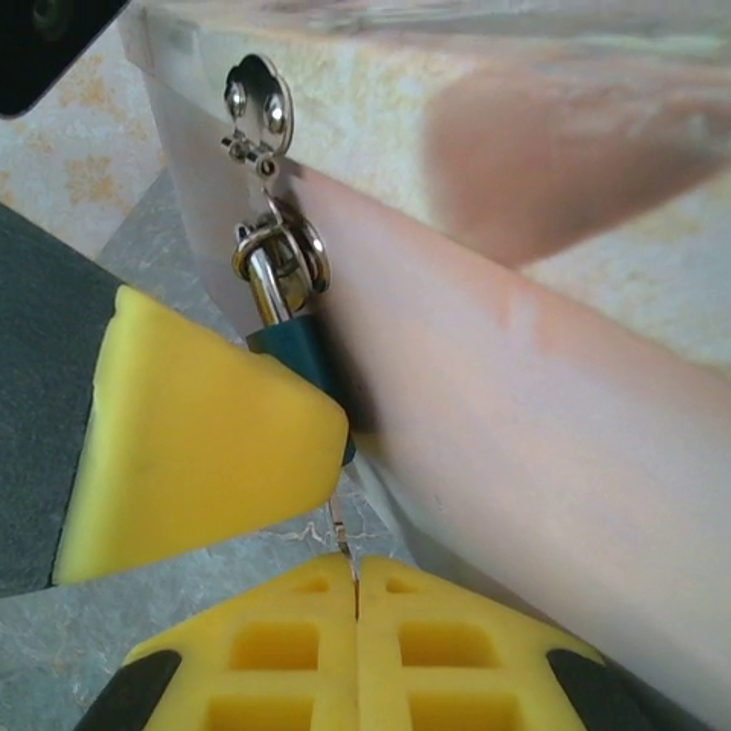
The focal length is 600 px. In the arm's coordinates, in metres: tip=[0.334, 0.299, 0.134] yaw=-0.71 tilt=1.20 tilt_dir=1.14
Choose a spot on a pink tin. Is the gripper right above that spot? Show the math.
Pink tin: pixel (599, 427)
Spot straight below the gripper: (363, 584)
Error right in the picture ≈ 0.047 m
Error up in the picture ≈ -0.002 m
Picture right, in the arm's axes = (cos(yaw), sin(yaw)) = (cos(-0.71), sin(-0.71)) = (0.758, -0.652)
Picture up, in the arm's axes = (-sin(yaw), cos(yaw)) = (0.652, 0.758)
Move = error right × picture right + error up × picture up = 0.047 × (0.758, -0.652) + (-0.002) × (0.652, 0.758) = (0.034, -0.032) m
Goal = tip + move = (0.334, 0.299) + (0.034, -0.032) = (0.368, 0.267) m
Distance to move = √(0.034² + (-0.032)²) = 0.047 m
Lined up (within 0.02 m)? 0.047 ≥ 0.02, so no
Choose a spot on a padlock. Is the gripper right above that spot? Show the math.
Padlock: pixel (306, 354)
Spot straight below the gripper: (363, 584)
Error right in the picture ≈ 0.006 m (measured parallel to the ground, though from here the point appears left of the landing spot)
Error up in the picture ≈ 0.029 m
Picture right, in the arm's axes = (cos(yaw), sin(yaw)) = (cos(-0.71), sin(-0.71)) = (0.758, -0.652)
Picture up, in the arm's axes = (-sin(yaw), cos(yaw)) = (0.652, 0.758)
Move = error right × picture right + error up × picture up = 0.006 × (0.758, -0.652) + 0.029 × (0.652, 0.758) = (0.023, 0.018) m
Goal = tip + move = (0.334, 0.299) + (0.023, 0.018) = (0.357, 0.317) m
Distance to move = √(0.023² + 0.018²) = 0.029 m
Lined up (within 0.02 m)? 0.029 ≥ 0.02, so no
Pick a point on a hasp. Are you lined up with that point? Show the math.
Hasp: pixel (259, 99)
Spot straight below the gripper: (363, 584)
Error right in the picture ≈ 0.019 m (measured parallel to the ground, though from here the point appears left of the landing spot)
Error up in the picture ≈ 0.048 m
Picture right, in the arm's axes = (cos(yaw), sin(yaw)) = (cos(-0.71), sin(-0.71)) = (0.758, -0.652)
Picture up, in the arm's axes = (-sin(yaw), cos(yaw)) = (0.652, 0.758)
Move = error right × picture right + error up × picture up = 0.019 × (0.758, -0.652) + 0.048 × (0.652, 0.758) = (0.046, 0.024) m
Goal = tip + move = (0.334, 0.299) + (0.046, 0.024) = (0.380, 0.323) m
Distance to move = √(0.046² + 0.024²) = 0.052 m
Lined up (within 0.02 m)? 0.052 ≥ 0.02, so no
